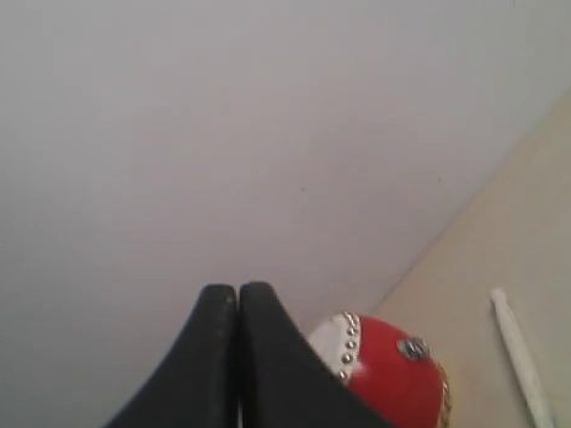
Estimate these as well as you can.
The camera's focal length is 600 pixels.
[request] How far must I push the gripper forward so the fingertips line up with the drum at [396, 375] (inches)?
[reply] Something like 11.9 in.
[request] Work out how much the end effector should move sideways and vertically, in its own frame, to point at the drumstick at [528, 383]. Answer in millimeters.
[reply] It's 205 mm right and 211 mm down in the gripper's frame.
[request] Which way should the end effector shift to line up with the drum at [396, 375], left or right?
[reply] right
